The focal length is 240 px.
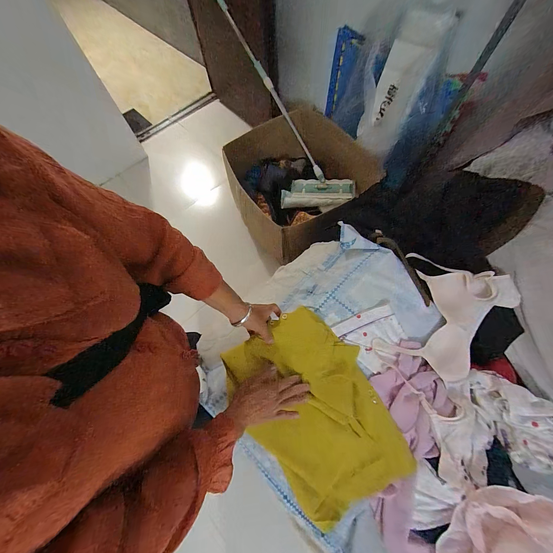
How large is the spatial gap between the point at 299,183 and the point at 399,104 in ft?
1.78

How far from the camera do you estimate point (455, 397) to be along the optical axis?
560 mm

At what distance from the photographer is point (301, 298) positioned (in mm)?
644

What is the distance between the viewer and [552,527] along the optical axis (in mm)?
419

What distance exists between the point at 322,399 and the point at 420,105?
117.3 cm

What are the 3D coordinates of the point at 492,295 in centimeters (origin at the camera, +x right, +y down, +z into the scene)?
(51.3, 4.6, 56.8)

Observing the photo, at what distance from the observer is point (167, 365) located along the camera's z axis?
0.33 m

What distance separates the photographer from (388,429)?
511 millimetres

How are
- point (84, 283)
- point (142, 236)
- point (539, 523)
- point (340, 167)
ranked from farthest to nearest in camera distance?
1. point (340, 167)
2. point (539, 523)
3. point (142, 236)
4. point (84, 283)

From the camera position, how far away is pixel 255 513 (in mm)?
1229

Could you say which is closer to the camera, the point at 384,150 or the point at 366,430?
the point at 366,430

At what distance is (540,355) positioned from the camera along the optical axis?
0.56m

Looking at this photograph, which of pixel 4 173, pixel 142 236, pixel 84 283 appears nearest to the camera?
pixel 4 173

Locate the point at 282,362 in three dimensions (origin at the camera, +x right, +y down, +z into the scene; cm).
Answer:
(1.3, 18.1, 50.1)

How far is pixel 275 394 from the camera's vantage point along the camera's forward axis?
17.63 inches

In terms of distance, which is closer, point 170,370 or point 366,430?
point 170,370

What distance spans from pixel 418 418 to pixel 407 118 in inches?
45.23

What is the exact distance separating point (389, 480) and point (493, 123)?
44.50 inches

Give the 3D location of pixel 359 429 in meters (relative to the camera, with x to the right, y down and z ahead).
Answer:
(0.174, 0.322, 0.502)

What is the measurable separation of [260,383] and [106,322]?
31.3 centimetres

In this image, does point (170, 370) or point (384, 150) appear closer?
point (170, 370)

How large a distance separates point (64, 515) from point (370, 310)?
1.833 feet

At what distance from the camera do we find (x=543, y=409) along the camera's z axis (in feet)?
1.73
